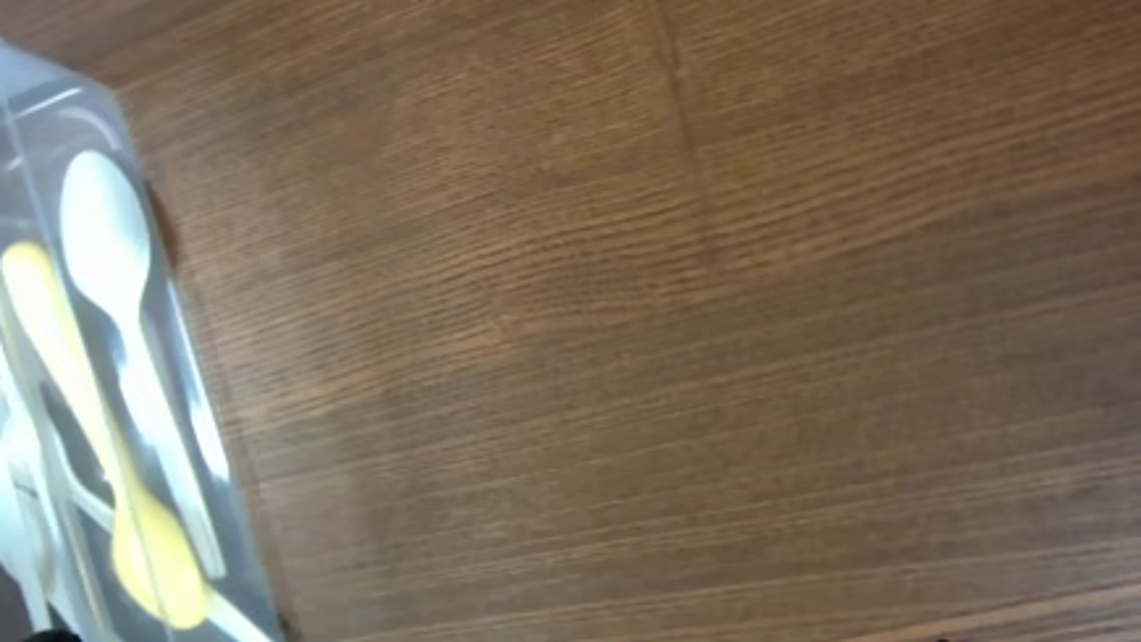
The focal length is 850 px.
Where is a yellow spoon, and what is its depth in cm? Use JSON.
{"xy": [153, 548], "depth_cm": 32.4}
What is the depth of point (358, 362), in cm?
30.5
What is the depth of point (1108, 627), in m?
0.255
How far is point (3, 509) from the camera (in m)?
0.344
